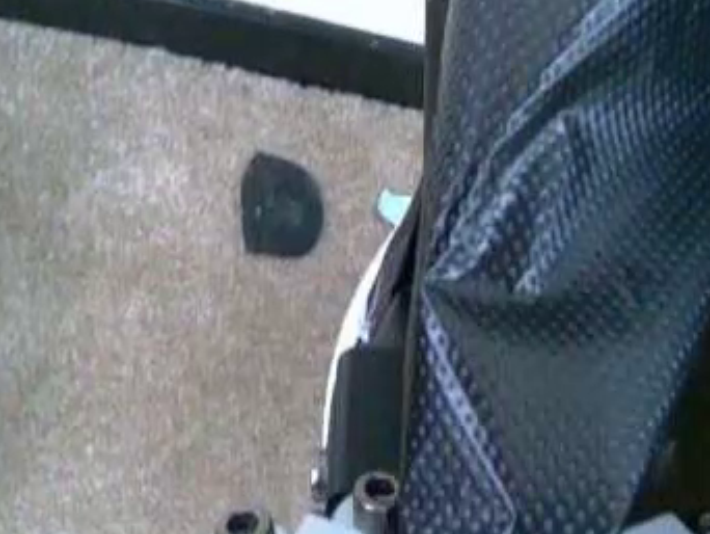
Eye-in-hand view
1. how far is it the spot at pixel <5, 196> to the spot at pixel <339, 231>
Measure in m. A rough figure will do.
0.23 m.
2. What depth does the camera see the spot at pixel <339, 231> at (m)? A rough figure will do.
0.50 m.
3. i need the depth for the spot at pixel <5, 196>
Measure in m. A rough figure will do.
0.45 m.
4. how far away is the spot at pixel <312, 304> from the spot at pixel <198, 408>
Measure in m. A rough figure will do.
0.10 m.
